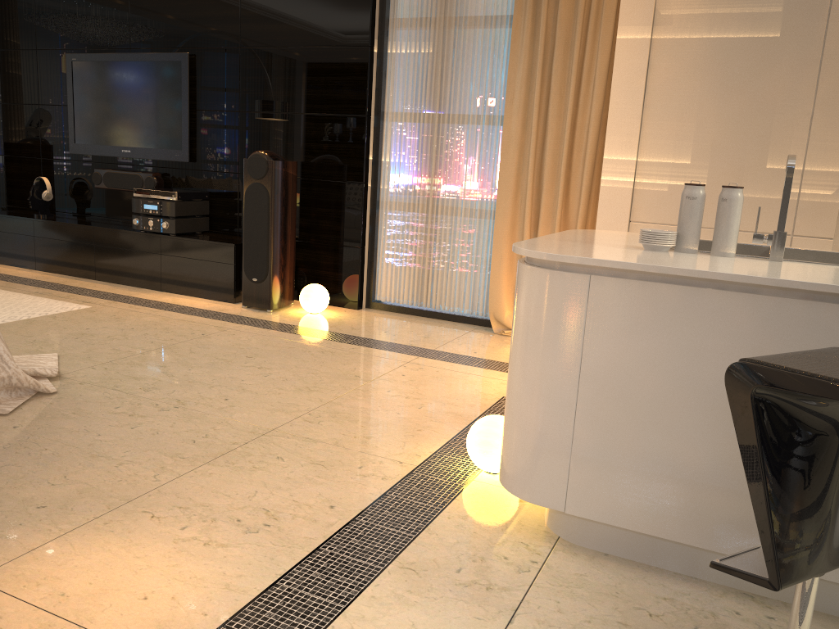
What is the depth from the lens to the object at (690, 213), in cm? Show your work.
Opposite edges: (695, 182), (685, 252)
Real span parallel to the image plane: about 21.7 cm
Span in pixels = sqrt((695 - 685)^2 + (252 - 182)^2) = 71 px
Focal length: about 730 px
Depth = focal length * real span / span in pixels = 730 * 21.7 / 71 = 223.1 cm
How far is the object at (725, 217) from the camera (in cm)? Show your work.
Opposite edges: (732, 185), (722, 256)
Real span parallel to the image plane: about 21.6 cm
Span in pixels = sqrt((732 - 722)^2 + (256 - 185)^2) = 72 px
Depth = focal length * real span / span in pixels = 730 * 21.6 / 72 = 219.0 cm
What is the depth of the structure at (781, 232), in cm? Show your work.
Opposite edges: (789, 155), (775, 261)
Real span parallel to the image plane: about 32.3 cm
Span in pixels = sqrt((789 - 775)^2 + (261 - 155)^2) = 107 px
Depth = focal length * real span / span in pixels = 730 * 32.3 / 107 = 220.4 cm
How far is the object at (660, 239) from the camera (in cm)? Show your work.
Opposite edges: (638, 238), (676, 242)
Real span parallel to the image plane: about 11.6 cm
Span in pixels = sqrt((676 - 638)^2 + (242 - 238)^2) = 38 px
Depth = focal length * real span / span in pixels = 730 * 11.6 / 38 = 222.8 cm
